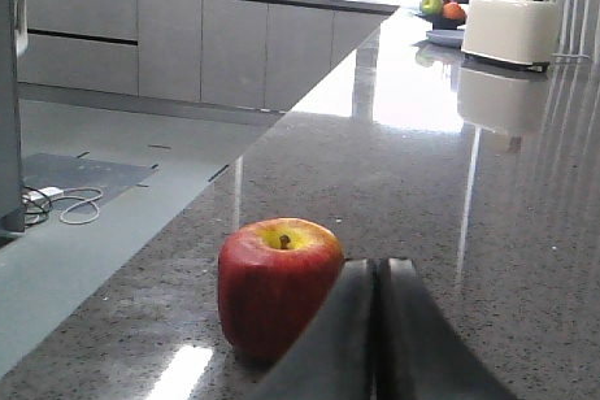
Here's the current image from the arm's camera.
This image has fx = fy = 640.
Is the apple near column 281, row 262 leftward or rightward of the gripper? left
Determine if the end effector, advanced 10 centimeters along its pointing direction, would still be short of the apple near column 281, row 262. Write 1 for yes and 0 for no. 1
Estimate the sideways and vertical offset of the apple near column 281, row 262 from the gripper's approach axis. 4.6 centimeters to the left; 9.7 centimeters down
